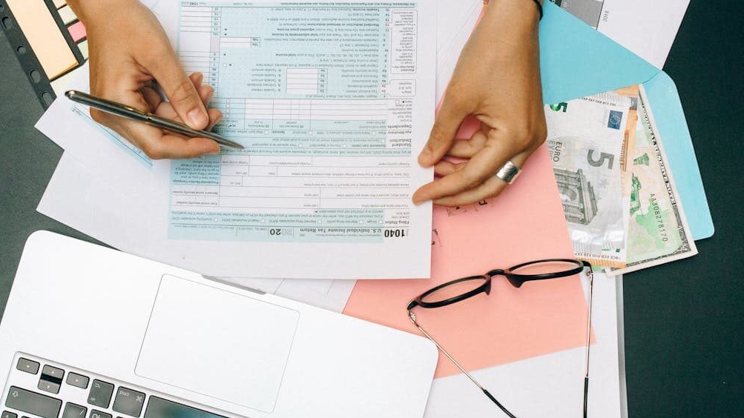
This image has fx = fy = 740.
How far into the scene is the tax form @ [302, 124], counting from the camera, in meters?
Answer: 0.570 m.
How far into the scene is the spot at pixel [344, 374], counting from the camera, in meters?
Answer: 0.549 m.
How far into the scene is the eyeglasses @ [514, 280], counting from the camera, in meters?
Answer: 0.563 m.
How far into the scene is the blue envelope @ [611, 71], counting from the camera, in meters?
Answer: 0.580 m.
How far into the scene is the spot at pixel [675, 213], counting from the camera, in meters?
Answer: 0.584 m.
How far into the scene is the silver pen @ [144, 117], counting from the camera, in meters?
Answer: 0.497 m.
